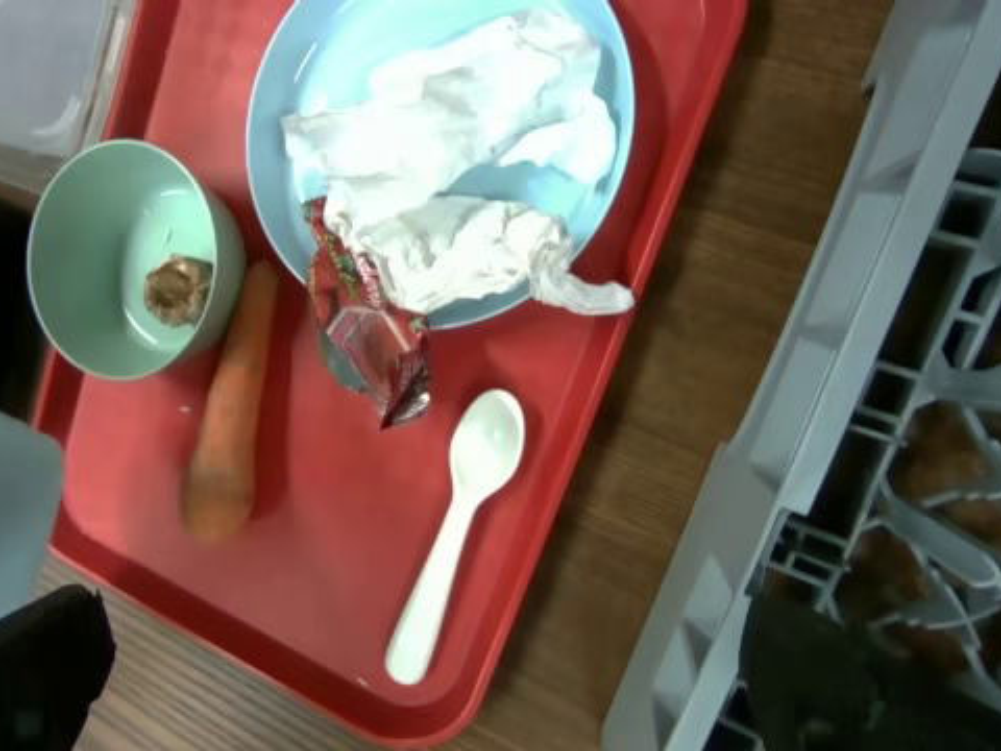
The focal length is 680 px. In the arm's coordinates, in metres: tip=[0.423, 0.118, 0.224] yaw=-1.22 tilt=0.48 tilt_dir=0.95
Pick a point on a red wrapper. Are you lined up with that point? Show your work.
Red wrapper: at (374, 345)
Going straight down, the gripper lands at: (559, 437)
Error right in the image ≈ -0.081 m
Error up in the image ≈ 0.040 m
Image right, in the arm's axes = (cos(yaw), sin(yaw)) = (cos(-1.22), sin(-1.22)) = (0.344, -0.939)
Image up, in the arm's axes = (-sin(yaw), cos(yaw)) = (0.939, 0.344)
Move = error right · image right + error up · image up = -0.081 · (0.344, -0.939) + 0.040 · (0.939, 0.344) = (0.010, 0.090) m
Goal = tip + move = (0.423, 0.118) + (0.010, 0.090) = (0.433, 0.208) m
Distance to move = √(0.010² + 0.090²) = 0.091 m
Lined up (within 0.02 m)? 0.091 ≥ 0.02, so no
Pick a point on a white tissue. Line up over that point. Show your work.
White tissue: at (480, 101)
Going straight down, the gripper lands at: (559, 437)
Error right in the image ≈ -0.032 m
Error up in the image ≈ 0.143 m
Image right, in the arm's axes = (cos(yaw), sin(yaw)) = (cos(-1.22), sin(-1.22)) = (0.344, -0.939)
Image up, in the arm's axes = (-sin(yaw), cos(yaw)) = (0.939, 0.344)
Move = error right · image right + error up · image up = -0.032 · (0.344, -0.939) + 0.143 · (0.939, 0.344) = (0.123, 0.079) m
Goal = tip + move = (0.423, 0.118) + (0.123, 0.079) = (0.546, 0.197) m
Distance to move = √(0.123² + 0.079²) = 0.146 m
Already lined up (within 0.02 m)? 0.146 ≥ 0.02, so no
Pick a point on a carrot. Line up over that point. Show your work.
Carrot: at (222, 472)
Going straight down, the gripper lands at: (559, 437)
Error right in the image ≈ -0.164 m
Error up in the image ≈ -0.023 m
Image right, in the arm's axes = (cos(yaw), sin(yaw)) = (cos(-1.22), sin(-1.22)) = (0.344, -0.939)
Image up, in the arm's axes = (-sin(yaw), cos(yaw)) = (0.939, 0.344)
Move = error right · image right + error up · image up = -0.164 · (0.344, -0.939) + (-0.023) · (0.939, 0.344) = (-0.078, 0.146) m
Goal = tip + move = (0.423, 0.118) + (-0.078, 0.146) = (0.345, 0.264) m
Distance to move = √((-0.078)² + 0.146²) = 0.166 m
Already lined up (within 0.02 m)? 0.166 ≥ 0.02, so no
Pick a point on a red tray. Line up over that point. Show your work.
Red tray: at (290, 595)
Going straight down, the gripper lands at: (559, 437)
Error right in the image ≈ -0.143 m
Error up in the image ≈ -0.095 m
Image right, in the arm's axes = (cos(yaw), sin(yaw)) = (cos(-1.22), sin(-1.22)) = (0.344, -0.939)
Image up, in the arm's axes = (-sin(yaw), cos(yaw)) = (0.939, 0.344)
Move = error right · image right + error up · image up = -0.143 · (0.344, -0.939) + (-0.095) · (0.939, 0.344) = (-0.138, 0.102) m
Goal = tip + move = (0.423, 0.118) + (-0.138, 0.102) = (0.285, 0.220) m
Distance to move = √((-0.138)² + 0.102²) = 0.172 m
Already lined up (within 0.02 m)? 0.172 ≥ 0.02, so no
